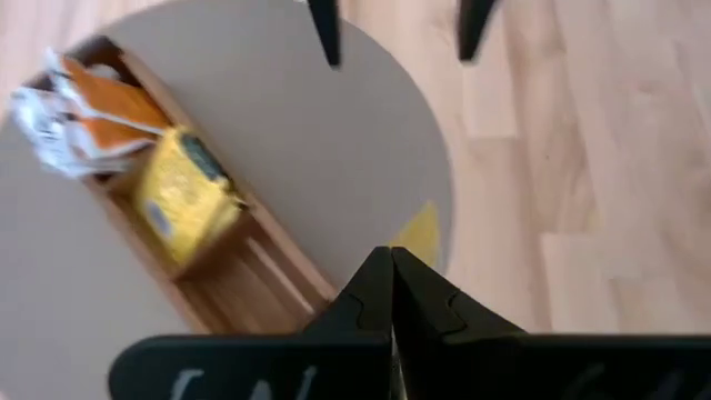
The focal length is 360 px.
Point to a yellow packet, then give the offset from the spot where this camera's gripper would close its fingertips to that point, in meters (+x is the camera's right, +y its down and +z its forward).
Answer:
(182, 202), offset (-0.121, -0.019, 0.116)

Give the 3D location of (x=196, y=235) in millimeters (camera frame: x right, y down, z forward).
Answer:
(-101, 20, 224)

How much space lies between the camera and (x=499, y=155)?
11.15 inches

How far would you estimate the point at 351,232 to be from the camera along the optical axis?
10.59 inches

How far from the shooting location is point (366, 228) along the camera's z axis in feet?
0.885

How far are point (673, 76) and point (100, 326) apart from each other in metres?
0.492

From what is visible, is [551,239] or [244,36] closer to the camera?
[551,239]

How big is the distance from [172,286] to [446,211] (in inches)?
7.55

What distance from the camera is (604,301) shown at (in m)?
0.256

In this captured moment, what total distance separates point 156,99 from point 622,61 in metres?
0.378

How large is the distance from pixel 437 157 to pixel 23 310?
328 millimetres

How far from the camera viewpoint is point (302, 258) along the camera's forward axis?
0.217 metres

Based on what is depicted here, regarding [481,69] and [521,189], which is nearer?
[521,189]

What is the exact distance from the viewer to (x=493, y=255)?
265mm

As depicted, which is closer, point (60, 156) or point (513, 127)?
point (60, 156)

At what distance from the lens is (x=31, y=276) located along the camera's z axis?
26.6 centimetres

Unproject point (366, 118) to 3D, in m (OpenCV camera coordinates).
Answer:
(0.006, -0.069, 0.291)

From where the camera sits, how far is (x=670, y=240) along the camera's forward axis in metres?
0.265
